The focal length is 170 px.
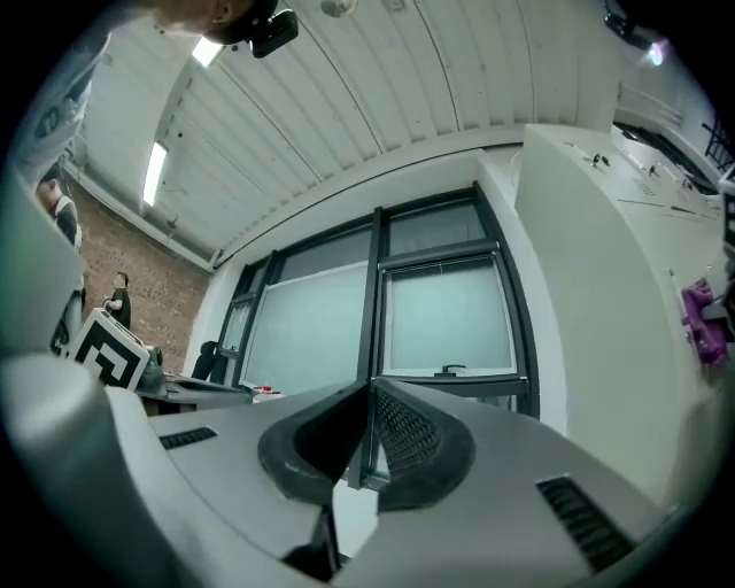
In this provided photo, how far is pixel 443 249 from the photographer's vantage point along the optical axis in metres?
1.093

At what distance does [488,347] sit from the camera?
0.836 metres

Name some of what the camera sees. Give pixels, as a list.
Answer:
- window (442, 316)

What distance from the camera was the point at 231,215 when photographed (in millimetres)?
1998

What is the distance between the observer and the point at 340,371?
3.793 feet

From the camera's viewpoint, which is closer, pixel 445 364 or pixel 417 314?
pixel 445 364

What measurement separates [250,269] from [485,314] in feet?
10.874

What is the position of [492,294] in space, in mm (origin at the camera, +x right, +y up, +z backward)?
(737, 8, -939)

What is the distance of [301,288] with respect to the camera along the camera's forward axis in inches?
68.59

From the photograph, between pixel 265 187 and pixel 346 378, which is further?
pixel 265 187

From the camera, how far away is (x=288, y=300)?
1.756 metres

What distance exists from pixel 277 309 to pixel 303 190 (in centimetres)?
140.2

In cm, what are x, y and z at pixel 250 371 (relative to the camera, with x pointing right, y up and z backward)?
(-133.2, -83.5, -159.9)

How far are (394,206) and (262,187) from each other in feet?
5.213

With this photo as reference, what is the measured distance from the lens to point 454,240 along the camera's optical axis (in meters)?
1.271

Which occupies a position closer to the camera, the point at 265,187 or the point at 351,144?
the point at 351,144

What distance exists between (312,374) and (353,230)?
1480 mm

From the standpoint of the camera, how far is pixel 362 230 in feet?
5.810
